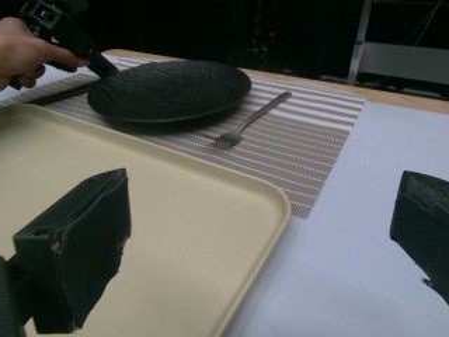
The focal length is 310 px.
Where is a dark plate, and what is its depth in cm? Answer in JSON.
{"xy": [177, 90], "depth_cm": 41.7}
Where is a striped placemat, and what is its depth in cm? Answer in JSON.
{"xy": [286, 152], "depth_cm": 30.3}
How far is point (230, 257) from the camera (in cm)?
20.0
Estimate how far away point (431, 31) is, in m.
1.606
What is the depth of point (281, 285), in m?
0.185
